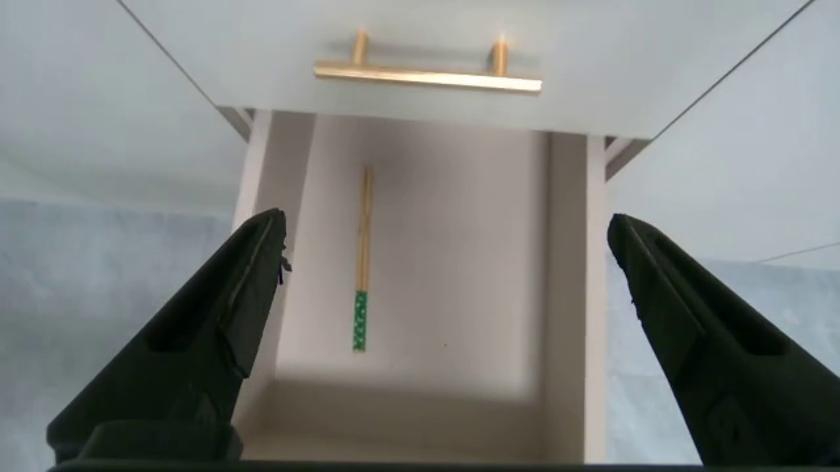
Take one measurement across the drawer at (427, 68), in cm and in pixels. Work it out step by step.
Real size ≈ 42.0 cm
Opposite edges: (184, 68), (730, 68)
Apparent size = 730 − 184 = 546 px
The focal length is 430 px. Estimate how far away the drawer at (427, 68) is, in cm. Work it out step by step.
Distance = focal length × real size / apparent size = 430 × 42.0 / 546 = 33.1 cm
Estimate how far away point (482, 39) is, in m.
0.299
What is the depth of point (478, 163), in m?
0.563
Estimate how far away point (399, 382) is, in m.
0.498
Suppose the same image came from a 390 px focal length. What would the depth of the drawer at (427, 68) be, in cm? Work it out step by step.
Distance = focal length × real size / apparent size = 390 × 42.0 / 546 = 30.0 cm
